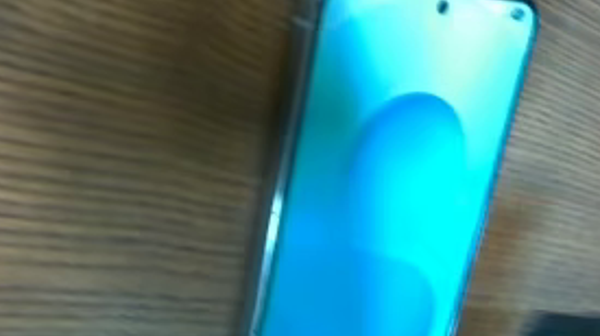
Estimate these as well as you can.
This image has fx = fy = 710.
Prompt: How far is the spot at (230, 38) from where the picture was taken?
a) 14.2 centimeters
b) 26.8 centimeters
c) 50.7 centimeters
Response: a

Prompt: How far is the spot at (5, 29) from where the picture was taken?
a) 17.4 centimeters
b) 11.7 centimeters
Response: b

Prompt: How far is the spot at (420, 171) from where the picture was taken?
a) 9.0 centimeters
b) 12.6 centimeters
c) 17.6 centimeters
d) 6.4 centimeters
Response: c

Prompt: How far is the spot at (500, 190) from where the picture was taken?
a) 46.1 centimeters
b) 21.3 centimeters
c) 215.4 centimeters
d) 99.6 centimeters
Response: b

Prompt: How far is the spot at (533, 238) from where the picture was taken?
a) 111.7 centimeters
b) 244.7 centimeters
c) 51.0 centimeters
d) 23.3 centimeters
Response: d

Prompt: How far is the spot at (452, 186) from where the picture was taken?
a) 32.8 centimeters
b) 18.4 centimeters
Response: b

